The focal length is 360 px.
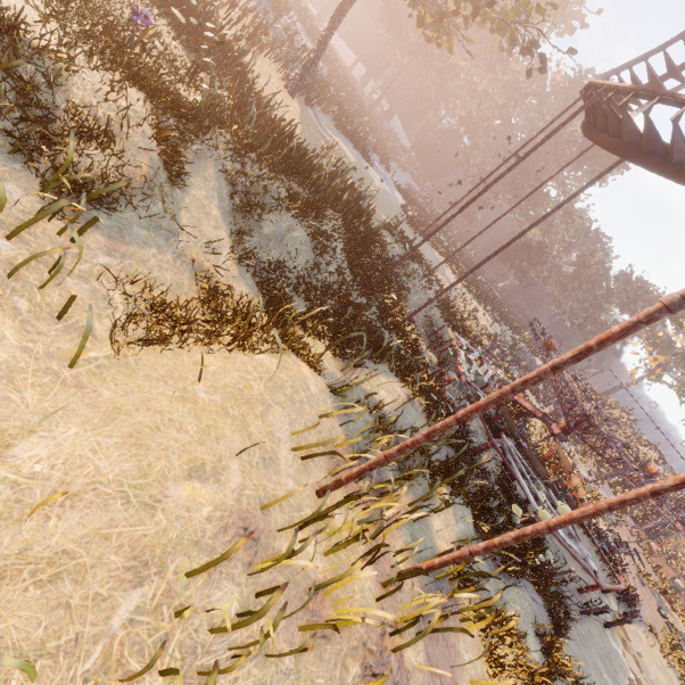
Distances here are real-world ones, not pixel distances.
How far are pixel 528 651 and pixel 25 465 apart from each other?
10533 millimetres

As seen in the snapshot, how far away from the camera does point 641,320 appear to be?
398 centimetres

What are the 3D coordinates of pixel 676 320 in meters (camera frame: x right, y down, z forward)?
(35.06, -2.34, 38.99)

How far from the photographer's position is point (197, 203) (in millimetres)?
8449

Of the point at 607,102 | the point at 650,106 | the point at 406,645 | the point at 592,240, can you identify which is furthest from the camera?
the point at 592,240

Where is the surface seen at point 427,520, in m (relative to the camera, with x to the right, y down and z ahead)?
(2.04, 4.31, 8.86)

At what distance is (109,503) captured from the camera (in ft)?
12.0

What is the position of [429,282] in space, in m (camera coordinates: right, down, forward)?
(5.19, -3.59, 21.94)

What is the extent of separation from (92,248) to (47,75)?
270 centimetres

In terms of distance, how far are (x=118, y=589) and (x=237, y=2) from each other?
2412 centimetres

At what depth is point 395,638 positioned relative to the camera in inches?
212

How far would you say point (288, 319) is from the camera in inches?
394

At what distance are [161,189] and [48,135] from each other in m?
2.09

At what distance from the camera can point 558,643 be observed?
9.69m

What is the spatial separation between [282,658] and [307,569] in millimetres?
1032

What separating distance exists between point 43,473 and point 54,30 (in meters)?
7.45

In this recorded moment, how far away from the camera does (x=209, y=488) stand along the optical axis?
4.42 metres

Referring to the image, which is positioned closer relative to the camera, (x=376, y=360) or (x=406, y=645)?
(x=406, y=645)

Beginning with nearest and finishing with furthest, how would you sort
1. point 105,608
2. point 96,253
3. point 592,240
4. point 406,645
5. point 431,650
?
point 105,608
point 406,645
point 96,253
point 431,650
point 592,240

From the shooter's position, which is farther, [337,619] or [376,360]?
[376,360]

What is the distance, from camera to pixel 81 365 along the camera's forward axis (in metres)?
4.78

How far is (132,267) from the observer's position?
639 centimetres

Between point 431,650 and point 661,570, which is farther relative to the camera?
point 661,570
